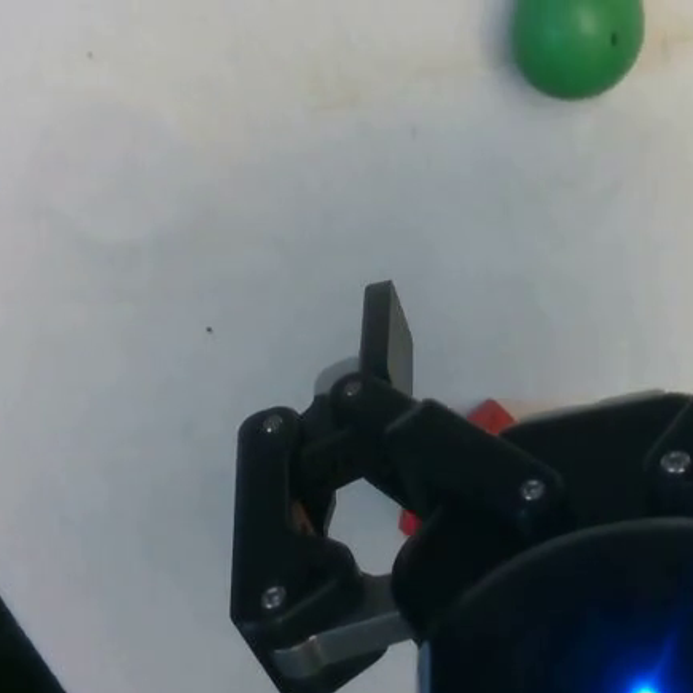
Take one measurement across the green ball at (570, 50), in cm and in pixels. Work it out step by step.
Real size ≈ 4.0 cm
Edge pixels: (510, 50), (641, 50)
Size in the image = 641 - 510 = 131 px
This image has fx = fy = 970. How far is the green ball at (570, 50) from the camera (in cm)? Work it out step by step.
Depth = focal length × real size / size in the image = 970 × 4.0 / 131 = 29.6 cm
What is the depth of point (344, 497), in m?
0.45
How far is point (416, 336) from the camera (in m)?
0.40
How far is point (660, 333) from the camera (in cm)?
39.2
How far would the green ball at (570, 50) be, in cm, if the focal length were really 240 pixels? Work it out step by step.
Depth = focal length × real size / size in the image = 240 × 4.0 / 131 = 7.3 cm
